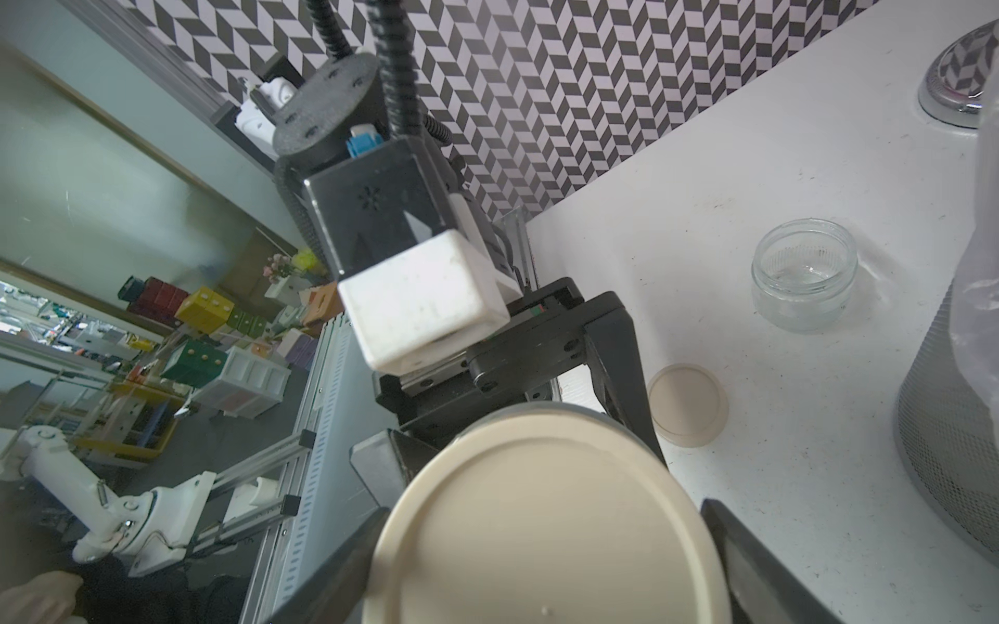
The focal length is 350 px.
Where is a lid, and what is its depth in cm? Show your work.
Pixel: (542, 525)
Edge pixels: (391, 513), (698, 513)
Size in the image = 698 − 391 = 307 px
Actual size ≈ 6.6 cm
Distance = focal length × actual size ÷ size in the image = 350 × 6.6 ÷ 307 = 7.5 cm
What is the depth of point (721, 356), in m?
0.37
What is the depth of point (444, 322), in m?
0.07
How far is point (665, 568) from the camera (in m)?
0.07
